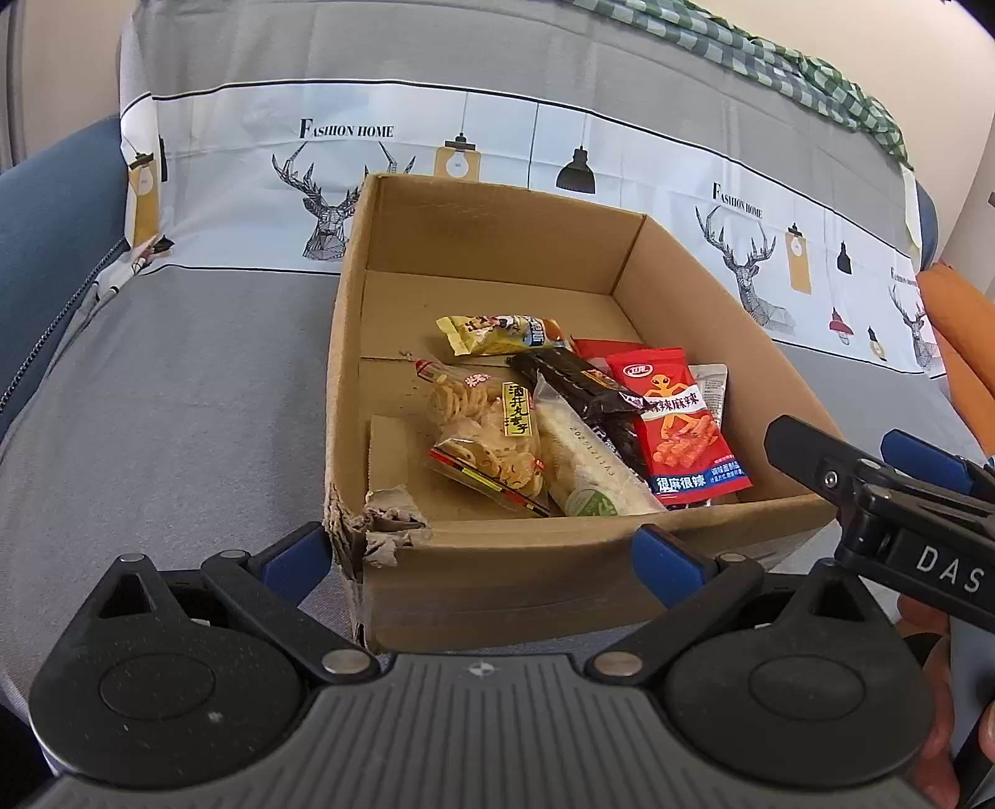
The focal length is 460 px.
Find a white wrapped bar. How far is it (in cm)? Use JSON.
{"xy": [585, 461], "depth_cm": 25.3}
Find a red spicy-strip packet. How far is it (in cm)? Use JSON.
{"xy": [678, 424], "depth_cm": 29.3}
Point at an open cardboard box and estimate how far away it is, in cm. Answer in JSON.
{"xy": [479, 579], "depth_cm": 14.8}
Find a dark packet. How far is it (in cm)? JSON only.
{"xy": [585, 383], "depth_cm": 30.6}
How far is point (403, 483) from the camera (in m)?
0.27
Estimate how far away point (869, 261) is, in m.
0.71
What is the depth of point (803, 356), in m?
0.58
